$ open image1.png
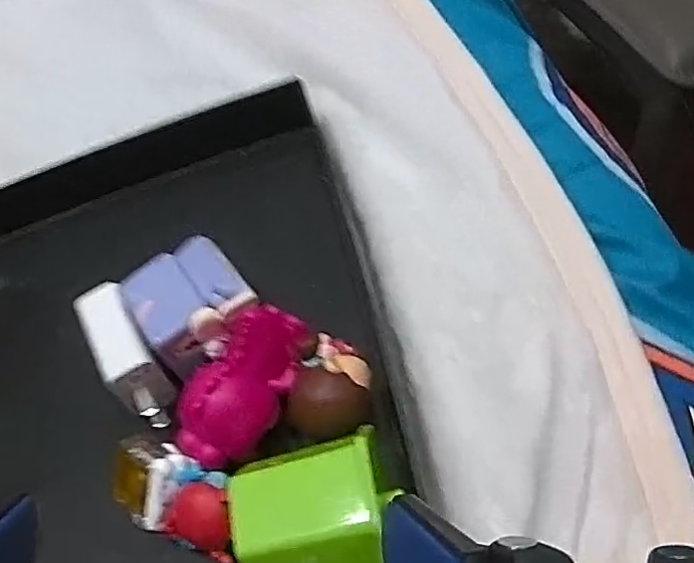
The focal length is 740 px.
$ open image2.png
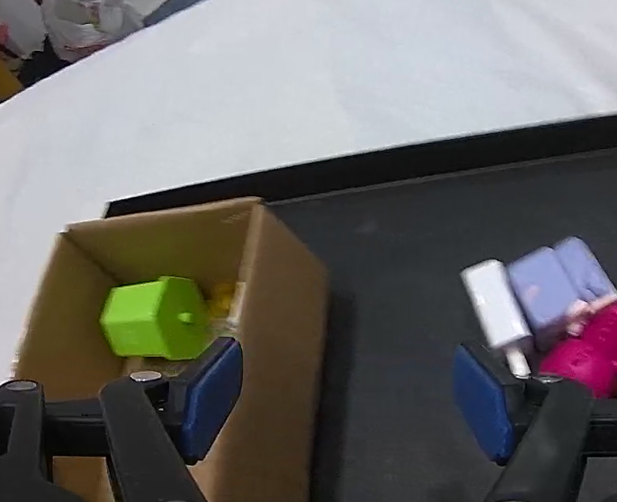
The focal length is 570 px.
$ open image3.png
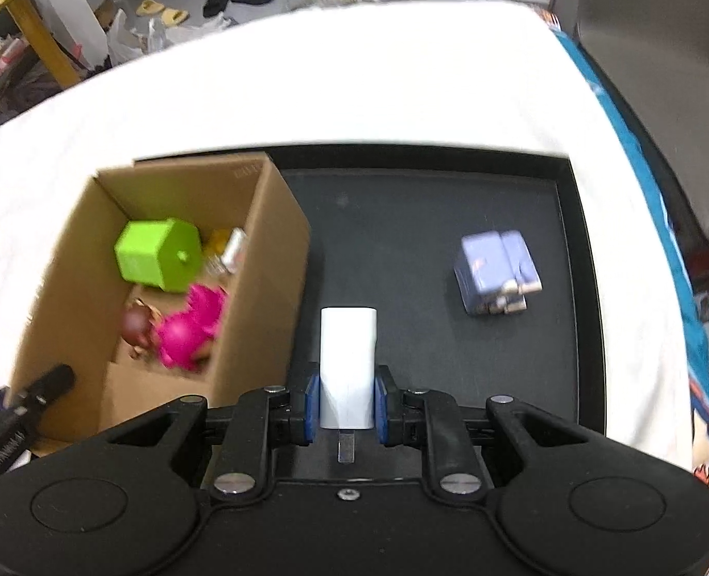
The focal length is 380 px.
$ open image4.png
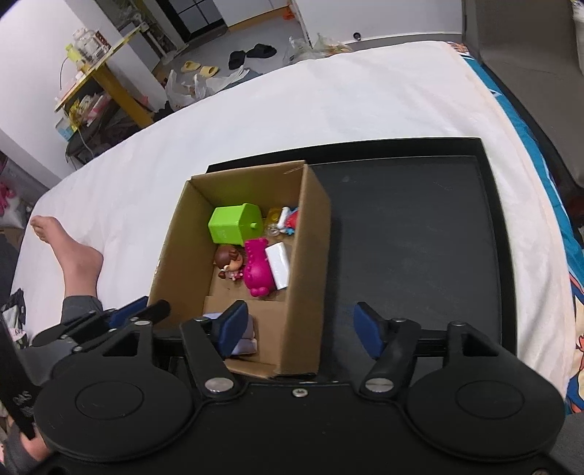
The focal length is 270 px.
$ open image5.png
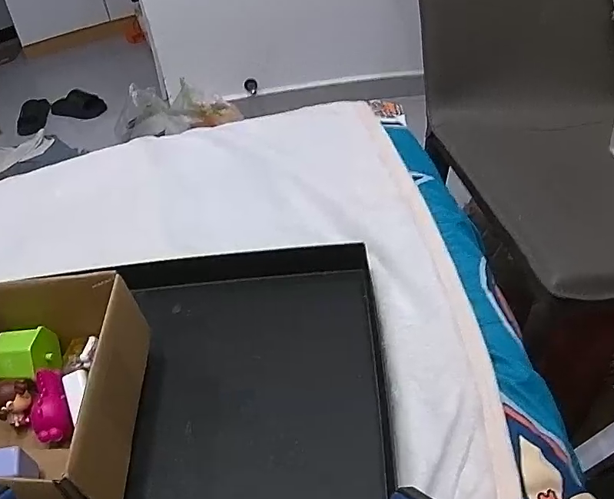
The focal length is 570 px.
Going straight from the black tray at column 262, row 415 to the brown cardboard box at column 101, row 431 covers 13.9cm.
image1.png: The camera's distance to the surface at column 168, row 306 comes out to 28.5cm.
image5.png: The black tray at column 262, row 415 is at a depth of 45.3cm.
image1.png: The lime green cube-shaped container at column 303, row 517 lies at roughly 22.3cm from the camera.
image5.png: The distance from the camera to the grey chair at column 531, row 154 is 78.5cm.
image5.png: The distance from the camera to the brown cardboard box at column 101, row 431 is 36.6cm.
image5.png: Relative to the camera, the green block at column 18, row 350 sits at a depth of 44.7cm.
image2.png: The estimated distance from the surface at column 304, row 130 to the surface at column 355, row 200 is 9.3cm.
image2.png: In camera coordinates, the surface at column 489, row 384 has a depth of 9.9cm.
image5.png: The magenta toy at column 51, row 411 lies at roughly 41.8cm from the camera.
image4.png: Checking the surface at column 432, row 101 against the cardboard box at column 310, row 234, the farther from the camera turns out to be the surface at column 432, row 101.
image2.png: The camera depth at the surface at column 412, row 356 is 32.3cm.
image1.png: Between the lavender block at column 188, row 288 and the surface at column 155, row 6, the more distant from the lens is the surface at column 155, row 6.
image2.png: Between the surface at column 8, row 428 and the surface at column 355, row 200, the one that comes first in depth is the surface at column 8, row 428.
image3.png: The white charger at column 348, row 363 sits 12.9cm from the camera.
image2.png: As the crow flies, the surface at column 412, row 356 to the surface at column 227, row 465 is 13.6cm.
